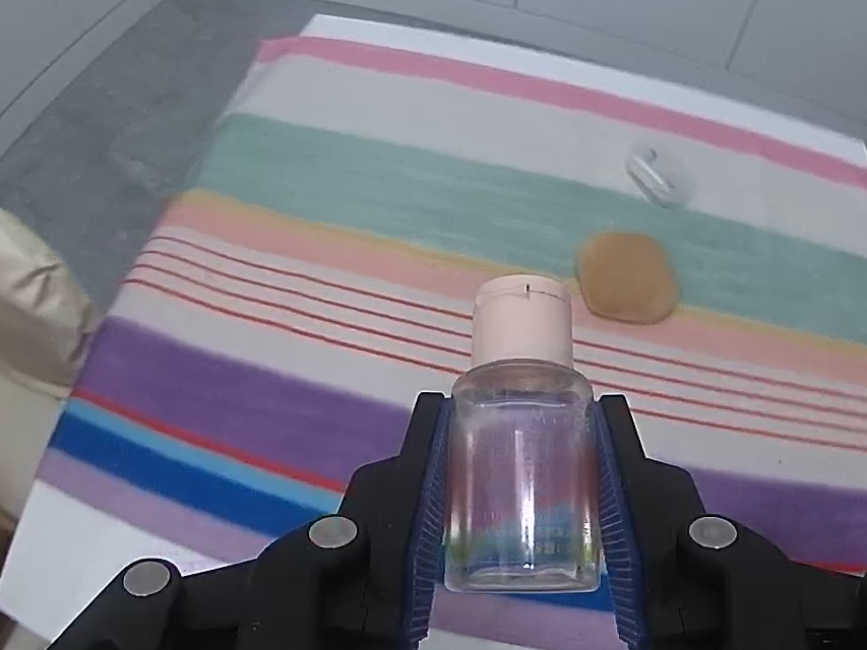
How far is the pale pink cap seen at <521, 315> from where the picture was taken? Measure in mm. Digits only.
119
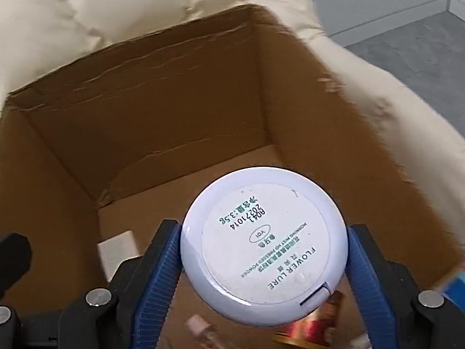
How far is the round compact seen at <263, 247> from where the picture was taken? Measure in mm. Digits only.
110
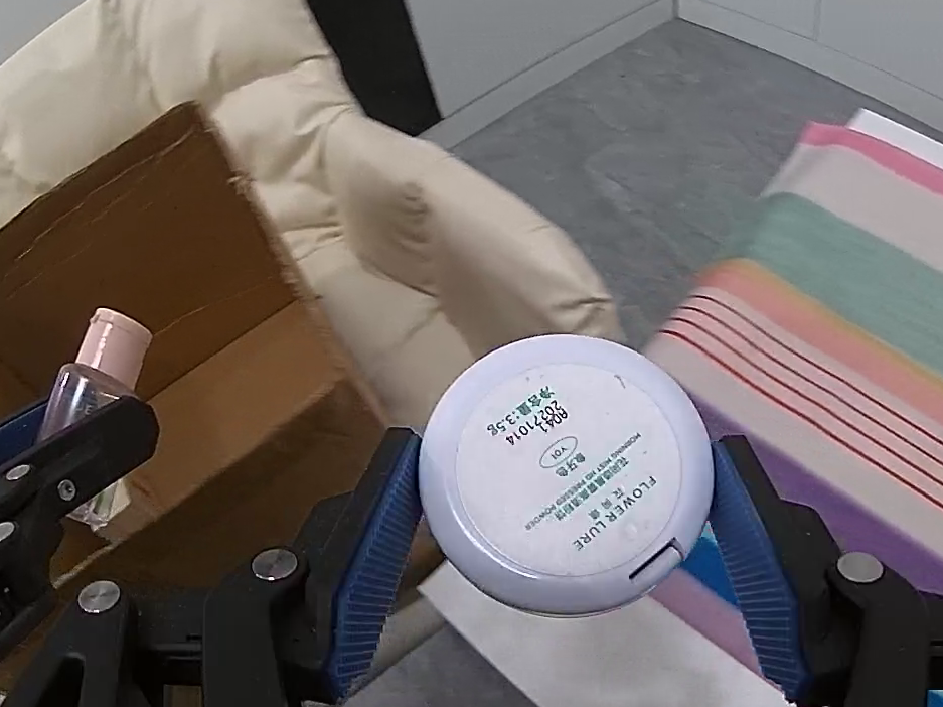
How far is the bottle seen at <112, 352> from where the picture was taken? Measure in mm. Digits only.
143
